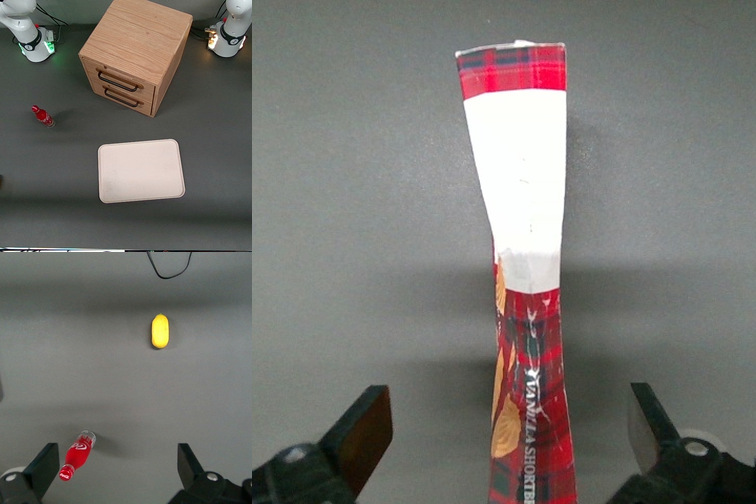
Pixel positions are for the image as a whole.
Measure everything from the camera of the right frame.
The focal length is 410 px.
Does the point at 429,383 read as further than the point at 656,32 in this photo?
Yes

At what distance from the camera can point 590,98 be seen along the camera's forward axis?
24.5 cm

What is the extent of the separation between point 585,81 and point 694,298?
5.92 inches

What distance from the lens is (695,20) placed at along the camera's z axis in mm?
235

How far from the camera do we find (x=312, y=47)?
262 mm

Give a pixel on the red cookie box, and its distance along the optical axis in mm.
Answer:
[525,315], 148 mm

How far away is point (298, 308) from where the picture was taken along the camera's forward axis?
27.6 centimetres

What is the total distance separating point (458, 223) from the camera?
0.854 feet

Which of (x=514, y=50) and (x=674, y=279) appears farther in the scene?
(x=674, y=279)

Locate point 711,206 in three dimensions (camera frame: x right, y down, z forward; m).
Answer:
(0.128, -0.028, 0.241)

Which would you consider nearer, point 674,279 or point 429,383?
point 674,279

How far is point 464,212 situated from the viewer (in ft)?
0.851

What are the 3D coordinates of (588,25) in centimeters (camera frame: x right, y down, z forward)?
(5.1, -13.6, 24.2)

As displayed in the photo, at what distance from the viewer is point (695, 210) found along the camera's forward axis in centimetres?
24.3

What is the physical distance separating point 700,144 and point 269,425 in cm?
33.6

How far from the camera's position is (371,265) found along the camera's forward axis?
0.269 m

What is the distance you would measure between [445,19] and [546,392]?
224 mm

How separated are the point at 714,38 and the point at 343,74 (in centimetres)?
22.7
